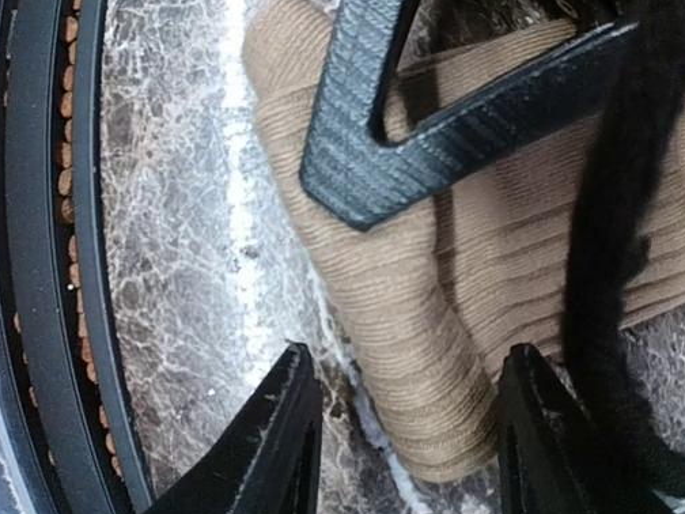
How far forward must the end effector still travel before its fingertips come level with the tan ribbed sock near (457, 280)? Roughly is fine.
Along the tool axis, the tan ribbed sock near (457, 280) sits beyond the tool tip by 1 inch.

